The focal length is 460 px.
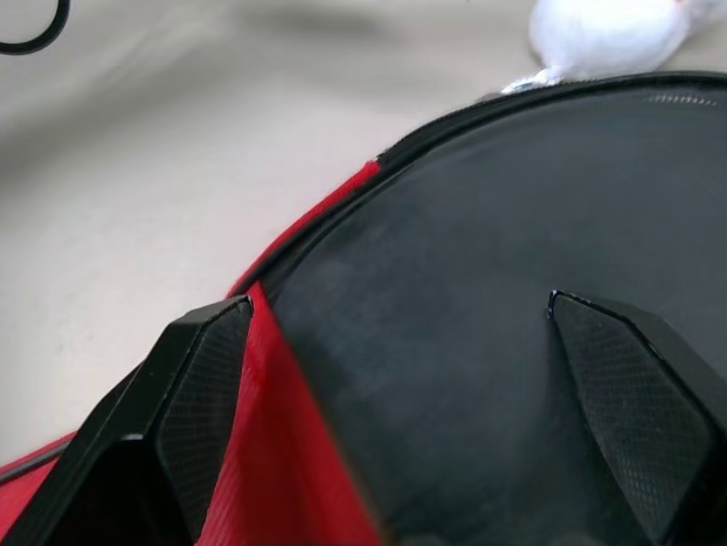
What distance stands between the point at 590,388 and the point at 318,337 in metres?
0.06

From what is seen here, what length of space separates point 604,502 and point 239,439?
0.07 meters

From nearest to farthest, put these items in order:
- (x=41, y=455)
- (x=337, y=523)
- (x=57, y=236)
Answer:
(x=337, y=523) < (x=41, y=455) < (x=57, y=236)

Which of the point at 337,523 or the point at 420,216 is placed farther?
the point at 420,216

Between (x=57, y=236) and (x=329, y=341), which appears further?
(x=57, y=236)

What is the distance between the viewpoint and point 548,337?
10.3cm

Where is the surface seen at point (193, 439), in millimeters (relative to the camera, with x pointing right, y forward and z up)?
(-26, 69, -25)

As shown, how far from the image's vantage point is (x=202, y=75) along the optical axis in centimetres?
20.7

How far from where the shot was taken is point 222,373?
0.08 metres

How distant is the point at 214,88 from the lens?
7.84 inches

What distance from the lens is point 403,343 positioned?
107mm

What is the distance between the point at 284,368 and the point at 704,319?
0.09 metres

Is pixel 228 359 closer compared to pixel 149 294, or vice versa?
pixel 228 359

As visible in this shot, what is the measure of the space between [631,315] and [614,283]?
30mm

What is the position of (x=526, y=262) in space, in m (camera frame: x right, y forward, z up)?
(0.039, 0.112, 0.003)

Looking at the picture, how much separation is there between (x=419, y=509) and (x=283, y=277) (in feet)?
0.20

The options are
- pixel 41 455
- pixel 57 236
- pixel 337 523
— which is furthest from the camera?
pixel 57 236

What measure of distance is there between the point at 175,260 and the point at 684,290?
0.14 metres

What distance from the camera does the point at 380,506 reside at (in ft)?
0.29

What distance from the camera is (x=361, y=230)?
0.401 feet

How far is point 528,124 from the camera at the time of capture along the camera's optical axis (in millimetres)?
138

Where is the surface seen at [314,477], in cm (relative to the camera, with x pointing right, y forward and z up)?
(-0.9, 8.9, -4.0)

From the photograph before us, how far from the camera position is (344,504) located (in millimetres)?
86
